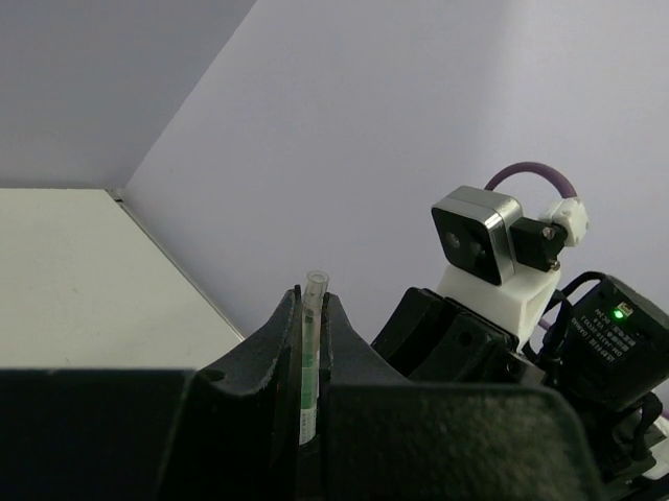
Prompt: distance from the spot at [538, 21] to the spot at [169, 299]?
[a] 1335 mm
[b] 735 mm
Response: [b]

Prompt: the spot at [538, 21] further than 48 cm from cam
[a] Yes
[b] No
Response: [a]

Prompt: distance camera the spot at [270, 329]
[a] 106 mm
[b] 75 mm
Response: [a]

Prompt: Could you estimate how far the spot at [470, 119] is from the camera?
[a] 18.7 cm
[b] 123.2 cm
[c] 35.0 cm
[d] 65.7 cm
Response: [d]

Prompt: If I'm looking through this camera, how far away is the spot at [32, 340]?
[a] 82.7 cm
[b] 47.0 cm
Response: [b]

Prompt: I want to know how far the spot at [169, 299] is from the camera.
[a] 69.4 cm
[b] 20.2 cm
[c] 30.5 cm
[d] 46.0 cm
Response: [a]

